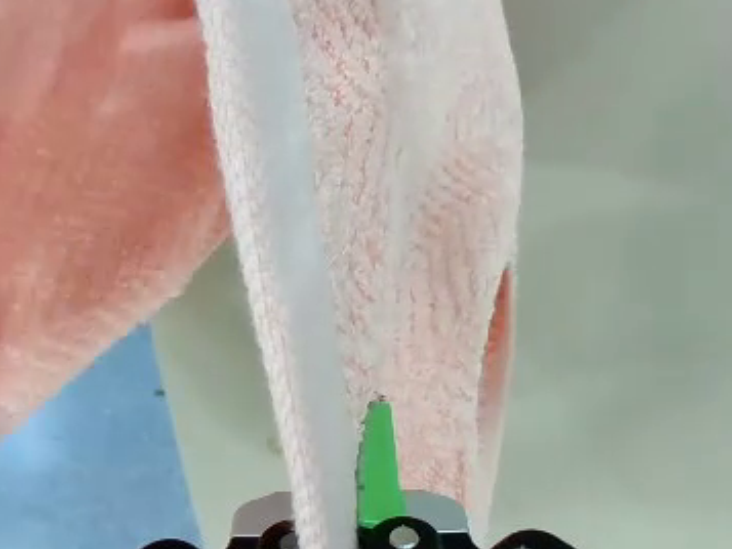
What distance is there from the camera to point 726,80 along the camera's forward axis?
1.394ft

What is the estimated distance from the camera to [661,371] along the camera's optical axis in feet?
1.610

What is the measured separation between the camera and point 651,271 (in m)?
0.475

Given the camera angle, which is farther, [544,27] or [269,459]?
[269,459]

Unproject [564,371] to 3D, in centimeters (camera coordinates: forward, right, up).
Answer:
(51.3, 14.1, -7.0)

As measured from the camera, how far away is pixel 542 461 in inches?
21.15

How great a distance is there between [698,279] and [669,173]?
75 mm

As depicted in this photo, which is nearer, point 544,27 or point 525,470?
point 544,27

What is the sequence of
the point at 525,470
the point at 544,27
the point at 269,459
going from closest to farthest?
1. the point at 544,27
2. the point at 525,470
3. the point at 269,459

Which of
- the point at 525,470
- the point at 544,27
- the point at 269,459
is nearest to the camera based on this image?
the point at 544,27

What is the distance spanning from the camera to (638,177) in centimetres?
46.1

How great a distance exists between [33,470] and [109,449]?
0.337 m

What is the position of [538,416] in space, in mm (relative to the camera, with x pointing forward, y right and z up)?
(529, 126, -105)

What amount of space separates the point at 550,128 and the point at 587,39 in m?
0.063

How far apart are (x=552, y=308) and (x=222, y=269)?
0.255 m

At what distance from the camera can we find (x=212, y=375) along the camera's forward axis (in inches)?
24.05

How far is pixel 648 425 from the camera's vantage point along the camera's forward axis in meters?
0.504

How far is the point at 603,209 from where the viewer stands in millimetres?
474

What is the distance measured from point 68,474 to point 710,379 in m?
1.858

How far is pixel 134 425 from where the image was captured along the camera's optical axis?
178.3 centimetres

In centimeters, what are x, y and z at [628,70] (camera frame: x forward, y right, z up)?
(44.3, 16.8, 12.9)

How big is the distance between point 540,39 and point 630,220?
132 millimetres
